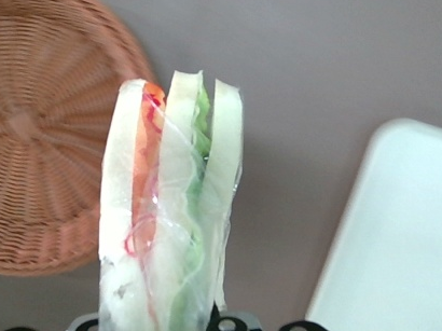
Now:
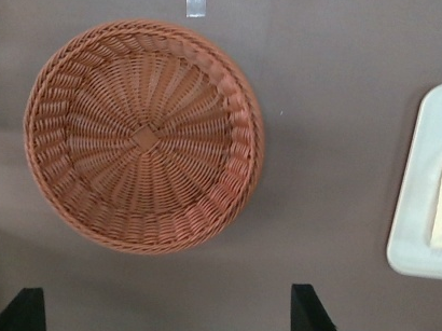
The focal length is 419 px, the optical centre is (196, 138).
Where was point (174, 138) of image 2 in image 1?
[59, 131]
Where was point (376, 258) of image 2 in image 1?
hidden
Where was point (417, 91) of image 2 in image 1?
[371, 120]
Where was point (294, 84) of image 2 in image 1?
hidden
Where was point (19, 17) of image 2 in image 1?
out of view
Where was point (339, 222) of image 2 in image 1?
[252, 272]
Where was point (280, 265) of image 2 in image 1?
hidden
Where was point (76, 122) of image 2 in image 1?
out of view
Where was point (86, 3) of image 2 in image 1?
out of view
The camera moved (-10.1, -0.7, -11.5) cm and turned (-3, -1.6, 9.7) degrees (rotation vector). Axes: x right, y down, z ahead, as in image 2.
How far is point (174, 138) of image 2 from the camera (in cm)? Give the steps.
In image 1: (59, 131)
Lens distortion: small
With the camera's turn undone = (59, 131) rotated by (3, 1.6, -9.7) degrees = (71, 131)
Parallax in x = 71 - 174 = -103 px
Pixels from centre = 71 - 196 = -125 px
Depth = (focal length · move right - pixels from centre · move ahead) / parallax = (419 · (-10.1) - (-125) · (-11.5)) / (-103) = (-4231.9 - 1437.5) / (-103) = -5669.4 / (-103) = 55.0 cm
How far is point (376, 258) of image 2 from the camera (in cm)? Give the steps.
In image 1: hidden, so can't triangulate
Estimated depth ≈ 58.7 cm
